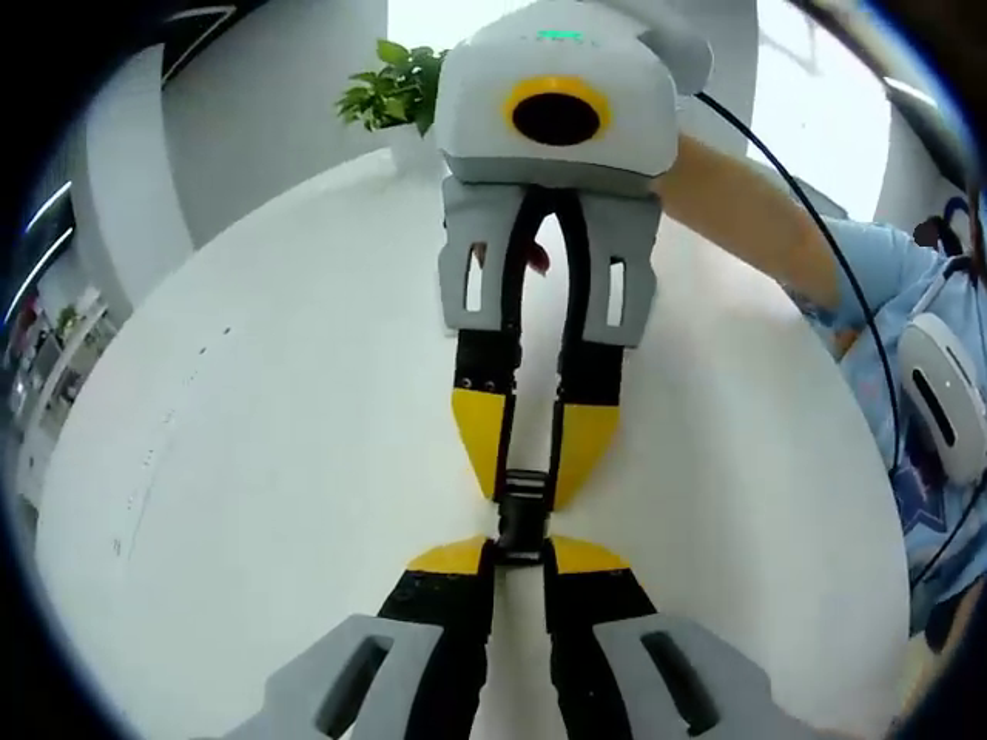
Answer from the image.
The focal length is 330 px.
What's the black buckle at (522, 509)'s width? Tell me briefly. Something like 19mm.
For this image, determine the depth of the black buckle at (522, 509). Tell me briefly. Roughly 128mm.
